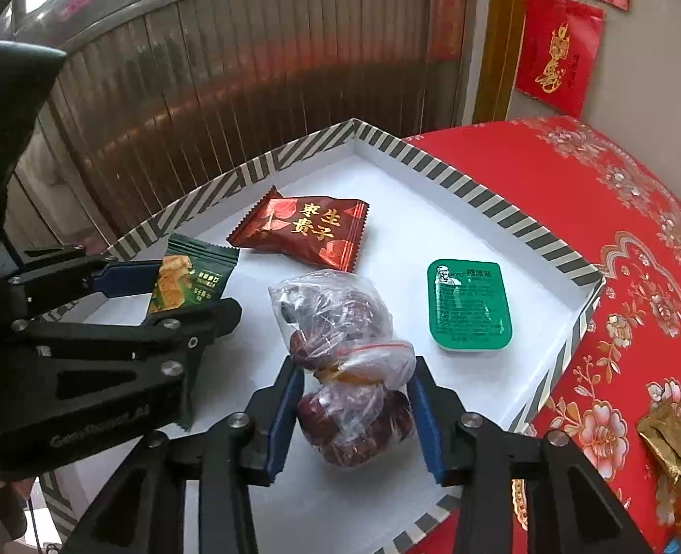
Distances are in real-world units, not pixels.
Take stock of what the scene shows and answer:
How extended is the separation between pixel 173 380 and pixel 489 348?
12.6 cm

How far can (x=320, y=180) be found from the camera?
9.02 inches

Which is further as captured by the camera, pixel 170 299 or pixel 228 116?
pixel 228 116

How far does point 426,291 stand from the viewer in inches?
6.41

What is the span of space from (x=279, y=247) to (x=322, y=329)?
8.9 cm

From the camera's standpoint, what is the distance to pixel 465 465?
58 mm

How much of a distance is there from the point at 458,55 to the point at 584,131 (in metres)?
0.283

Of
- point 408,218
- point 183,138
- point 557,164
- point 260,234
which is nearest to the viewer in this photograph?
point 260,234

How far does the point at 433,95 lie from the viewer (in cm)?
49.3

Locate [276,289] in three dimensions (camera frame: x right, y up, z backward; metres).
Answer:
(-0.026, -0.005, -0.118)

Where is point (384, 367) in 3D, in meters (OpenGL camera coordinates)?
(0.014, -0.030, -0.094)

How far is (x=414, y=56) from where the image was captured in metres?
0.411

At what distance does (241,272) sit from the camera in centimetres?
18.0

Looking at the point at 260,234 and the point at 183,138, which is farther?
the point at 183,138

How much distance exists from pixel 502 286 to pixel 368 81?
437 mm

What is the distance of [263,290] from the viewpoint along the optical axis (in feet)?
0.562

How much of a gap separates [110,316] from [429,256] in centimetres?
22.5

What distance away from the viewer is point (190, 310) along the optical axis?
11.4 cm

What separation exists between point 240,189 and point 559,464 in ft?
0.752

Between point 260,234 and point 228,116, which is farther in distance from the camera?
point 228,116

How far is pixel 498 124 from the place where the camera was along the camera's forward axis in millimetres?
310

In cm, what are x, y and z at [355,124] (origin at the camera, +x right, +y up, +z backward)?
(1.1, 12.8, -22.6)

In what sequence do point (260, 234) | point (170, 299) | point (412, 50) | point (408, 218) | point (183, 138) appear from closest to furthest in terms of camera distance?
point (170, 299)
point (260, 234)
point (408, 218)
point (183, 138)
point (412, 50)
